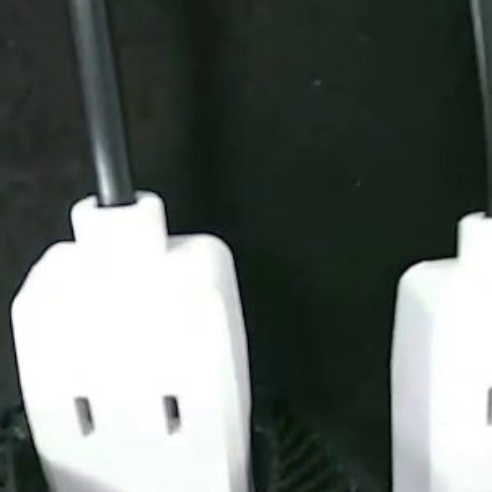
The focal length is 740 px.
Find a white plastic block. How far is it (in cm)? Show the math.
Pixel: (131, 344)
Endpoints: (23, 392), (247, 377)
Size in pixels = sqrt((247 - 23)^2 + (392 - 377)^2) = 225 px
True size ≈ 3.2 cm
Distance from the camera = focal length * true size / size in pixels = 740 * 3.2 / 225 = 10.5 cm
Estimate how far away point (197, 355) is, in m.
0.10
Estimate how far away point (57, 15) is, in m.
0.11
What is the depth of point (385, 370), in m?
0.13
